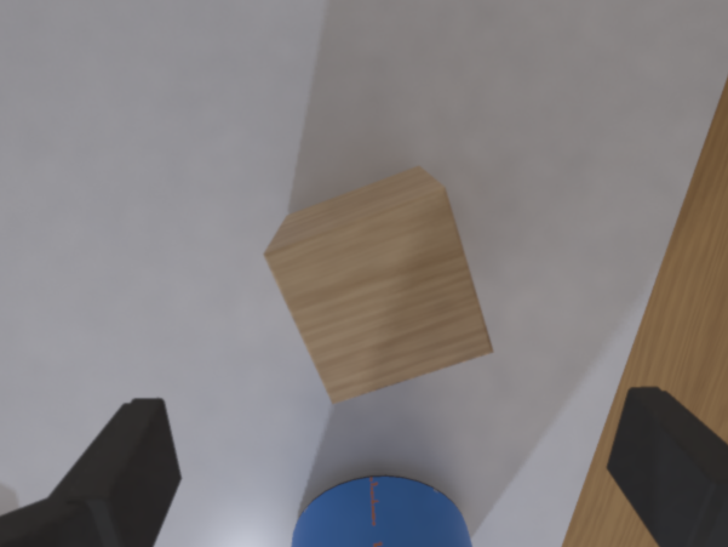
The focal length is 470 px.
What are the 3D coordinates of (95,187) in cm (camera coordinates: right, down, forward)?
(-8.3, -2.6, 14.6)

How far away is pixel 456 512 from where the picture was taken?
18.1 cm

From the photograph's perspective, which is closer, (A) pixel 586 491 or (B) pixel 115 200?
(B) pixel 115 200

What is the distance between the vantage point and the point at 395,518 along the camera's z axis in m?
0.161

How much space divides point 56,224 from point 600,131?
0.172 metres

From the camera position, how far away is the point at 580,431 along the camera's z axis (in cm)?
18.1

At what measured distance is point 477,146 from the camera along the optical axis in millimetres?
145

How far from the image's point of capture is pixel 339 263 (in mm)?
110

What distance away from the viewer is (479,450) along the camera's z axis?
0.183 m

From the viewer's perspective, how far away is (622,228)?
15.5 centimetres

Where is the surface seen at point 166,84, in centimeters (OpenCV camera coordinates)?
(-5.7, -5.4, 13.7)

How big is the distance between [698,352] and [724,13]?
0.111 meters

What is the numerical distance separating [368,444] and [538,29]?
0.492 feet

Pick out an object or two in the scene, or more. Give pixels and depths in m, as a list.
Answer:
- cube (379, 285): 0.112 m

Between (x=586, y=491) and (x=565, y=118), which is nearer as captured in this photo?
(x=565, y=118)

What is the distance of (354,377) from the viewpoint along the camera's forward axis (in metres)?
0.120

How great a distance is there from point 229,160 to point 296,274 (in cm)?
5.5
